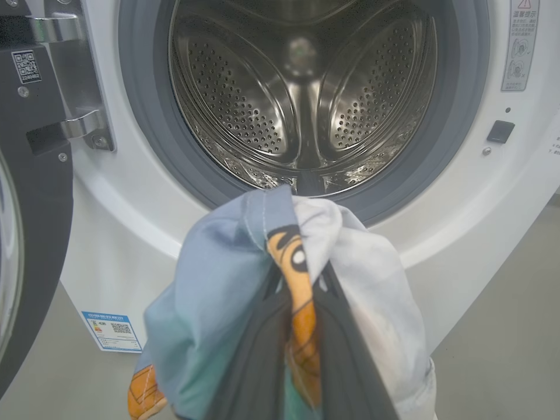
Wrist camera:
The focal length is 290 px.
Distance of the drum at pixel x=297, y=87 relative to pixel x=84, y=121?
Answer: 39.1 cm
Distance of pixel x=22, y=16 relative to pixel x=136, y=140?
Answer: 11.8 cm
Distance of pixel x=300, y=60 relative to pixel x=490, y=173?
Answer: 37.9 cm
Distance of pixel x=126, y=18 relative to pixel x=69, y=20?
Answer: 3.7 cm
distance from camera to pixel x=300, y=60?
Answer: 51.9 cm
